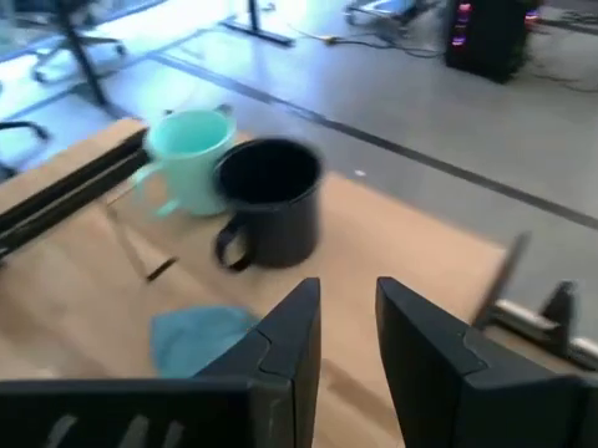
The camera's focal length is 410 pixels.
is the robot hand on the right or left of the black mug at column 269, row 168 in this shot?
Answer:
right
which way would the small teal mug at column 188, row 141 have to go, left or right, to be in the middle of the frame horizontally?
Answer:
right
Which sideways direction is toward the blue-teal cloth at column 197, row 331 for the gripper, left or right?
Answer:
left
